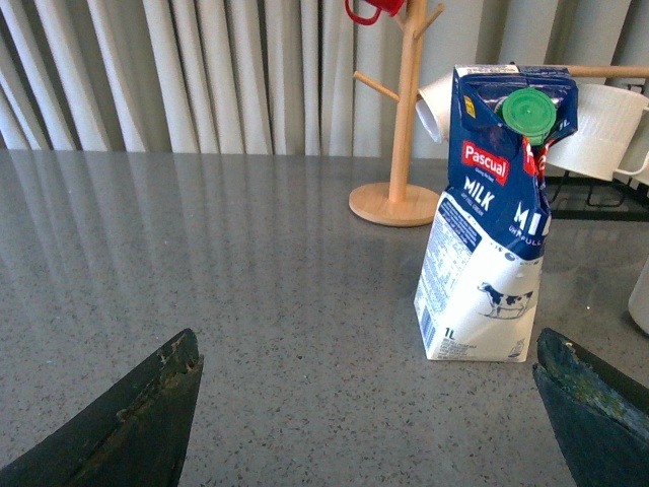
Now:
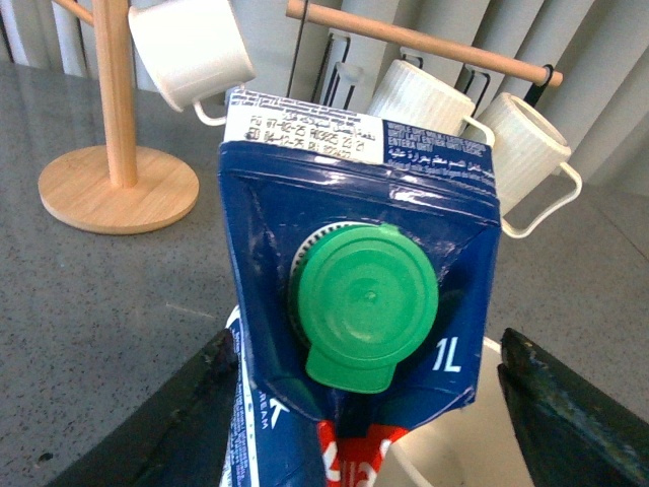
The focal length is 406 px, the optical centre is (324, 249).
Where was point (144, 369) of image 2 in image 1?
hidden
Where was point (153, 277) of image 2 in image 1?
hidden
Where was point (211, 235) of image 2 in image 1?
hidden
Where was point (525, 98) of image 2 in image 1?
out of view
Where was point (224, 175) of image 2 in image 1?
moved
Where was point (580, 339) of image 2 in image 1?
out of view
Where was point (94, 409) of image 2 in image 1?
hidden
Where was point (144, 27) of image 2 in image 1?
[431, 95]
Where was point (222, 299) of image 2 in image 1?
hidden
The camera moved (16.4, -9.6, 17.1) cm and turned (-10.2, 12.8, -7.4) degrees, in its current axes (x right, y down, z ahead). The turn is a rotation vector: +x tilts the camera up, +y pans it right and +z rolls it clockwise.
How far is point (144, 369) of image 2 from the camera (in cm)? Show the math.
In image 1: hidden, so can't triangulate
Depth ~ 24.2 cm
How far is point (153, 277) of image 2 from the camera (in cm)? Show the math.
In image 1: hidden, so can't triangulate
Depth ~ 29.9 cm
